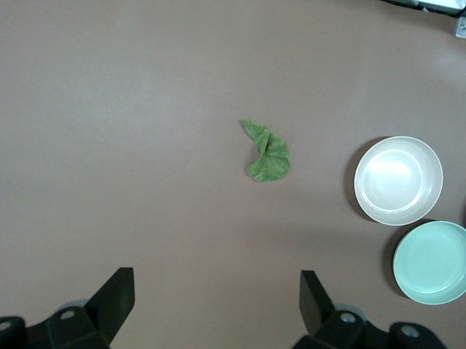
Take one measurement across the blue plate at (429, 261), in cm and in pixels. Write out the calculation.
True span ~ 19.4 cm
Edges: (429, 222), (429, 304)
Span in the image = 304 - 222 = 82 px
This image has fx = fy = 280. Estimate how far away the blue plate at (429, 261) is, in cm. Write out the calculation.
Distance from the camera = focal length * true span / span in the image = 280 * 19.4 / 82 = 66.2 cm
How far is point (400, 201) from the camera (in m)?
0.636
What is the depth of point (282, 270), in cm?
65.0
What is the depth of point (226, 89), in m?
0.605
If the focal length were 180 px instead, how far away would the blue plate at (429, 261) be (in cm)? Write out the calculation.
Distance from the camera = focal length * true span / span in the image = 180 * 19.4 / 82 = 42.6 cm
